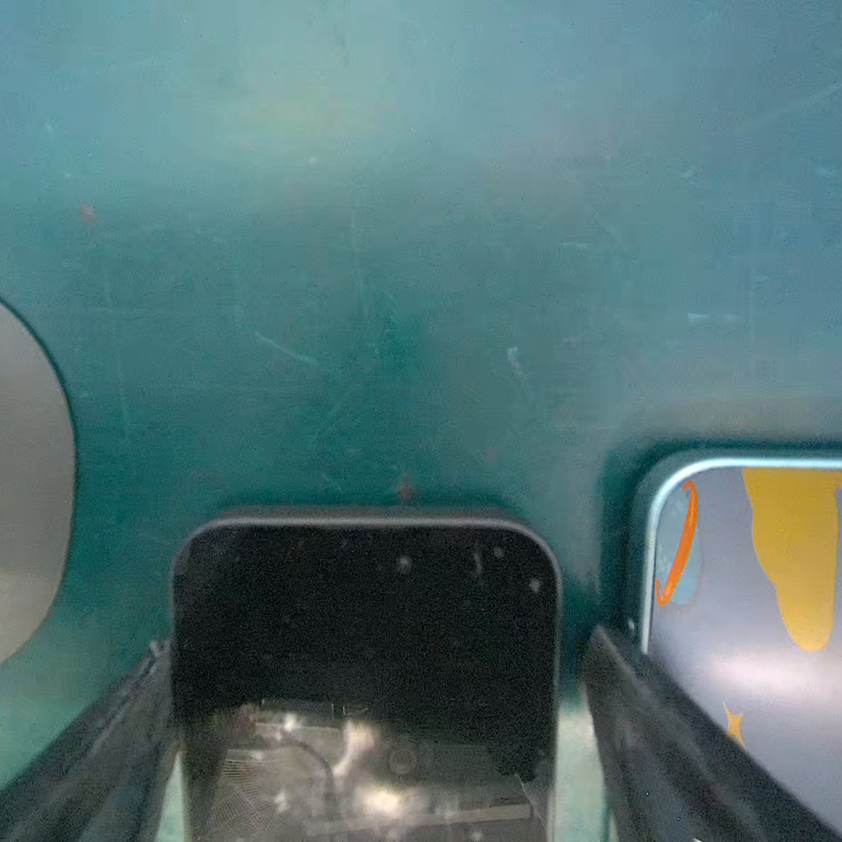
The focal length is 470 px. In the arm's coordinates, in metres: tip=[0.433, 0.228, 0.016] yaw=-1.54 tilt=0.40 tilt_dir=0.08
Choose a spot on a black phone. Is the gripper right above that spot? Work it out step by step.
Black phone: pixel (367, 629)
Where the gripper would land: (373, 655)
Gap right in the picture ≈ -0.001 m
Gap up in the picture ≈ 0.010 m
Picture right, in the arm's axes = (cos(yaw), sin(yaw)) = (cos(-1.54), sin(-1.54)) = (0.031, -1.000)
Picture up, in the arm's axes = (-sin(yaw), cos(yaw)) = (1.000, 0.031)
Move = gap right × picture right + gap up × picture up = -0.001 × (0.031, -1.000) + 0.010 × (1.000, 0.031) = (0.010, 0.001) m
New position = tip + move = (0.433, 0.228) + (0.010, 0.001) = (0.443, 0.229) m
Length of the move = √(0.010² + 0.001²) = 0.010 m
Lined up (within 0.02 m)? 0.010 < 0.02, so yes
